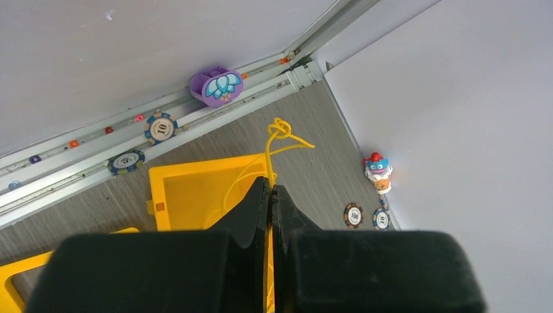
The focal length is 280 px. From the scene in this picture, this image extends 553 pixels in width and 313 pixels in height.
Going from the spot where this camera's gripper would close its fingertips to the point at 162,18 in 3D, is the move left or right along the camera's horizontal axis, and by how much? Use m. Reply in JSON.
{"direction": "left", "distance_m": 0.079}

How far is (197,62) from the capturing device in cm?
32.4

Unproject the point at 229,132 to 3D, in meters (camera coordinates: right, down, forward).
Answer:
(-0.061, -0.032, 0.369)

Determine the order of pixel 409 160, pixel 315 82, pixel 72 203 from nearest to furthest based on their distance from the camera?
1. pixel 72 203
2. pixel 409 160
3. pixel 315 82

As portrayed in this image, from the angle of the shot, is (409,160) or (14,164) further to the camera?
(409,160)

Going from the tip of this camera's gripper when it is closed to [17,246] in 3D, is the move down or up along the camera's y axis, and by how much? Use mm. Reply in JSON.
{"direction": "down", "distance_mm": 62}

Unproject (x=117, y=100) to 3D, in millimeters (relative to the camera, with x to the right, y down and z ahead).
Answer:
(-174, -62, 307)

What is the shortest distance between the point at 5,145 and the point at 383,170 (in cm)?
46.9

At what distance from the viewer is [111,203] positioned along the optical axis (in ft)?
0.95

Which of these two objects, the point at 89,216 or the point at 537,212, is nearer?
the point at 89,216

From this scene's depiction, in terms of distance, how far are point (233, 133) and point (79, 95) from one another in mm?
172

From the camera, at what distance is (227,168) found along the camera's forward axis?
27.7 cm

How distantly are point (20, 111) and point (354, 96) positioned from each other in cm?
40.9

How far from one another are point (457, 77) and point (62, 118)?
435 millimetres

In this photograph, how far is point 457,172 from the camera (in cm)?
38.5

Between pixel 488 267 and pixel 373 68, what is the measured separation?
1.112 feet

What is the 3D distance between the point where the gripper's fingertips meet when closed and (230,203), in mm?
210

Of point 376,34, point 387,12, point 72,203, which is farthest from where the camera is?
point 376,34

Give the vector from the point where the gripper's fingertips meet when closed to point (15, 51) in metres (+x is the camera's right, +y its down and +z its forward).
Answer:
(-0.146, -0.079, 0.010)

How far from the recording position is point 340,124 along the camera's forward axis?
46.4cm

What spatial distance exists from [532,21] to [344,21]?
0.20 m

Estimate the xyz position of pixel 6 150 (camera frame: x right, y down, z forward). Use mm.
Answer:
(-272, -7, 281)

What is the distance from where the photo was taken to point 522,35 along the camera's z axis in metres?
0.27

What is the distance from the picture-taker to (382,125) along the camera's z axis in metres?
0.44

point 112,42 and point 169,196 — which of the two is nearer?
point 112,42

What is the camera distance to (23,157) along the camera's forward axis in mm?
295

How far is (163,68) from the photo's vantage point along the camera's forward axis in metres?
0.29
